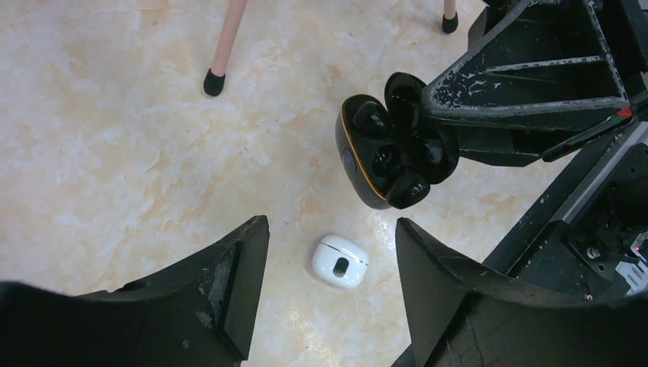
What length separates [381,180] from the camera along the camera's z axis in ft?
0.476

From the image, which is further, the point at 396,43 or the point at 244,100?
the point at 396,43

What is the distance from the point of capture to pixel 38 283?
0.942ft

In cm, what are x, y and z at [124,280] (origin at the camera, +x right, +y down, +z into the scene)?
(-18.8, 8.9, 30.0)

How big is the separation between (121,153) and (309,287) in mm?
229

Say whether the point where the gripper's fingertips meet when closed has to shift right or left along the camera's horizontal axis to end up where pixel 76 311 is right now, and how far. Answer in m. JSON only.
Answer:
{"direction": "left", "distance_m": 0.033}

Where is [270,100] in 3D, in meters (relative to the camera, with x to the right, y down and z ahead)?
(-0.065, -0.092, 0.365)

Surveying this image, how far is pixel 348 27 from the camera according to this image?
1.327 ft

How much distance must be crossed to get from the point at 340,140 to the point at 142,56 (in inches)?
11.85

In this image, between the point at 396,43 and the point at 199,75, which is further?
the point at 396,43

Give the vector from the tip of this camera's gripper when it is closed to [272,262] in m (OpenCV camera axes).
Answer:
(-0.057, 0.059, 0.180)

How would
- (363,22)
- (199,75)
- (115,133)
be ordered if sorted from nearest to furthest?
(115,133), (199,75), (363,22)

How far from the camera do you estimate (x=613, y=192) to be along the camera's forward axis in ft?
1.338

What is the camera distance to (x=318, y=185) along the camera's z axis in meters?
0.355

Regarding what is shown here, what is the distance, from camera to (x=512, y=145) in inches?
6.67

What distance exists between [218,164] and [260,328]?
0.547 feet

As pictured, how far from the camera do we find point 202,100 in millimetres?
350

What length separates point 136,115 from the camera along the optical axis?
1.095 ft

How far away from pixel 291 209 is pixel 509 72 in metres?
0.245

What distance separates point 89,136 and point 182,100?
0.309 feet

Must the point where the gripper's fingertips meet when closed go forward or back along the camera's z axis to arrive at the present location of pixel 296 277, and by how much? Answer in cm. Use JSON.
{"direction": "forward", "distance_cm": 18.1}

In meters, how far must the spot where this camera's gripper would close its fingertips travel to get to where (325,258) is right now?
0.177

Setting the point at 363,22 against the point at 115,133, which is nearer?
the point at 115,133

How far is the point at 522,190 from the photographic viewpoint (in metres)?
0.403

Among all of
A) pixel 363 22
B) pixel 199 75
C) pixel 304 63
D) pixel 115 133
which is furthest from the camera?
pixel 363 22

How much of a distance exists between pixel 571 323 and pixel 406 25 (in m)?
0.443

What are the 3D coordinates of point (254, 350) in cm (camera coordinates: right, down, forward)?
(-7.0, 15.7, 30.9)
